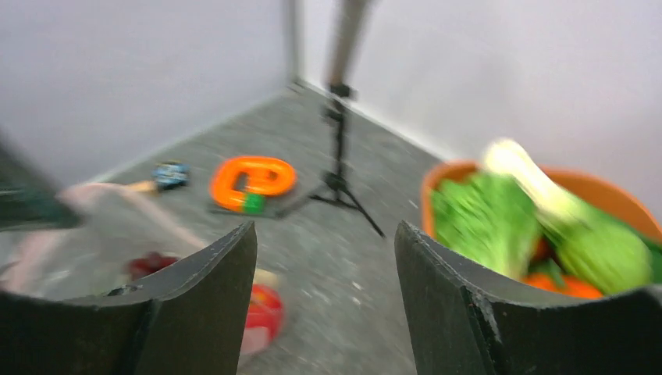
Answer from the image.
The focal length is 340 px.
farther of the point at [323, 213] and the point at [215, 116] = point at [215, 116]
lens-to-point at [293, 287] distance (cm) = 50.6
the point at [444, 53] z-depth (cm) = 63.1
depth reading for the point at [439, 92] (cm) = 67.8
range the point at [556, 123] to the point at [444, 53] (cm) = 22.9
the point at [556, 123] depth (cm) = 55.1
